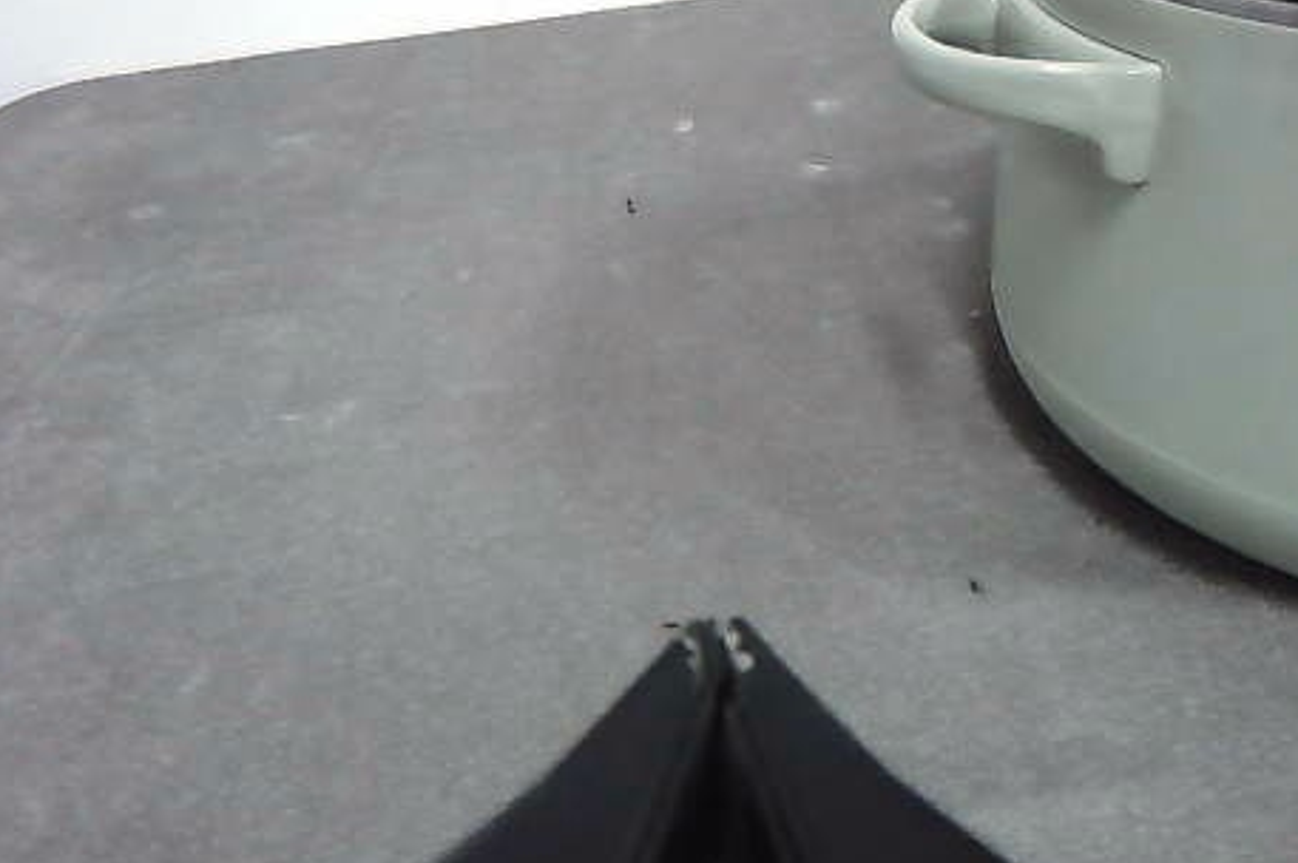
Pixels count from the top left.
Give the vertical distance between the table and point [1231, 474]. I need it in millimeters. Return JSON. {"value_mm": 33}
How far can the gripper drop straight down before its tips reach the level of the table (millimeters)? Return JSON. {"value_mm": 120}
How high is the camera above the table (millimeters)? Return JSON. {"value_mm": 215}
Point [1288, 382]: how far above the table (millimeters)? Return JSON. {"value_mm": 61}
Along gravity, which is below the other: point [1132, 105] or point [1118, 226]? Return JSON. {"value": "point [1118, 226]"}
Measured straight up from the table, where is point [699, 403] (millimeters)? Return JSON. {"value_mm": 0}
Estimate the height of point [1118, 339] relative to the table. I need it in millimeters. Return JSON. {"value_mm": 53}
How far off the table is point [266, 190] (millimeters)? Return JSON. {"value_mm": 0}
